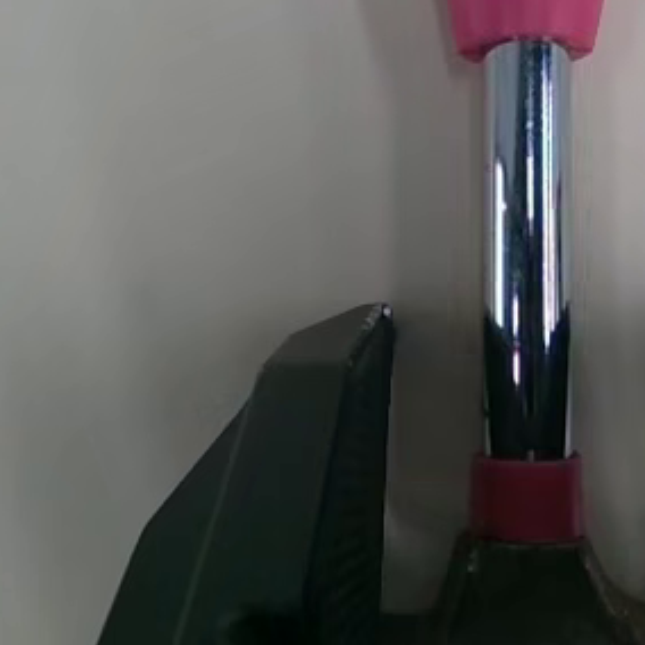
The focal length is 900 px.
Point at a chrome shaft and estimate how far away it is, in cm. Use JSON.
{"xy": [525, 289], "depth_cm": 9.9}
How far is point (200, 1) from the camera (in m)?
0.101
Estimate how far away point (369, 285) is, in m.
0.099
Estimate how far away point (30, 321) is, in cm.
9.8
